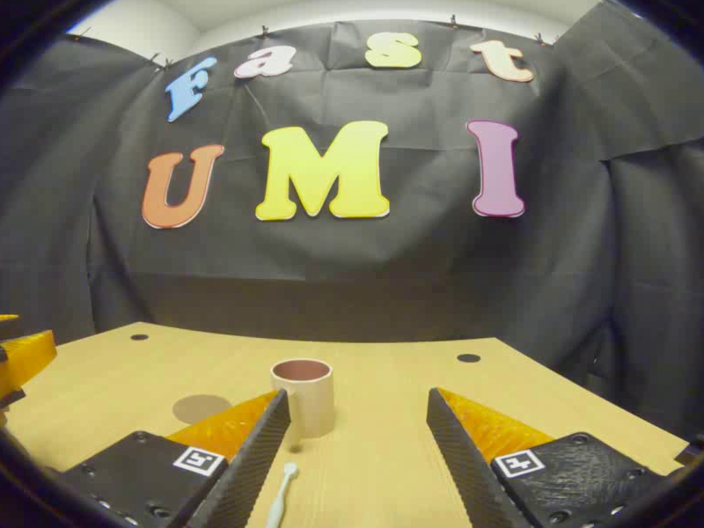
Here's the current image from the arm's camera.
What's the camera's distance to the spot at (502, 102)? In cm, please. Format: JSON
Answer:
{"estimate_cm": 62.2}
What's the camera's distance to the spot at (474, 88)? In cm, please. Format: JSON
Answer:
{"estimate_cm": 64.2}
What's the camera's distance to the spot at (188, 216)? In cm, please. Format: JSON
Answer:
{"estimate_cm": 72.3}
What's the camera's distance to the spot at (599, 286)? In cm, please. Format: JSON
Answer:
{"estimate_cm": 58.9}
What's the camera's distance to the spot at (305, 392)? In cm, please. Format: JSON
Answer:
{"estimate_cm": 29.0}
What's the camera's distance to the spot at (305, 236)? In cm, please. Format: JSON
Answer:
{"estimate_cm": 69.9}
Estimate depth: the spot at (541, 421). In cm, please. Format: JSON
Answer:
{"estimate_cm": 27.0}
